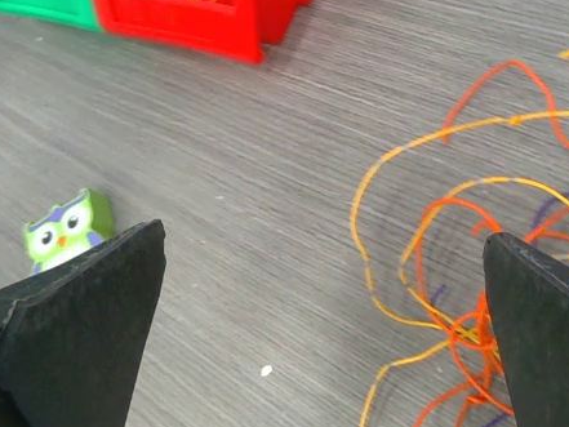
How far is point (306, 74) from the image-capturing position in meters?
0.313

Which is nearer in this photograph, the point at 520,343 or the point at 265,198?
the point at 520,343

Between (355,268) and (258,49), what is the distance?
0.125m

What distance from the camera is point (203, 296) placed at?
300 mm

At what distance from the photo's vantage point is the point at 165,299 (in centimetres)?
30.9

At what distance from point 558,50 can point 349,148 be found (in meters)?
0.113

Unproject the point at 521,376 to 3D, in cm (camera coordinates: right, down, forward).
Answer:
(5.1, 3.5, 11.9)

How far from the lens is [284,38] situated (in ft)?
1.073

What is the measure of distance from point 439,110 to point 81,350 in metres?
0.216

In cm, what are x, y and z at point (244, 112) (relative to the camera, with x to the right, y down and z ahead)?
(-2.3, -5.8, 32.3)

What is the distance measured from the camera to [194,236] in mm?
313

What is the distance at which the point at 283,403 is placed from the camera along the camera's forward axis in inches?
10.43

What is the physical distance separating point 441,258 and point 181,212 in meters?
0.149

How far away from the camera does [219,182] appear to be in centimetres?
31.6

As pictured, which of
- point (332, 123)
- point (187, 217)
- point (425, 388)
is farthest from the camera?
point (187, 217)

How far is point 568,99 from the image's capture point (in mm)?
247

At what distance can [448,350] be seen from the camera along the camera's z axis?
24.0 cm

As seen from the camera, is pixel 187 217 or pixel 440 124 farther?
pixel 187 217

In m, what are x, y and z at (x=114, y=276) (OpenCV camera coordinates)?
(-0.036, 0.013, 0.122)

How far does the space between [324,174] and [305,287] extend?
5.8 cm

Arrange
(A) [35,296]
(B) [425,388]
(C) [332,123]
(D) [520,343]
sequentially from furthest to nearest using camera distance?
(C) [332,123] > (B) [425,388] > (D) [520,343] > (A) [35,296]

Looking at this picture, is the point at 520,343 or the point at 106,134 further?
the point at 106,134

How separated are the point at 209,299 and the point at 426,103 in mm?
151
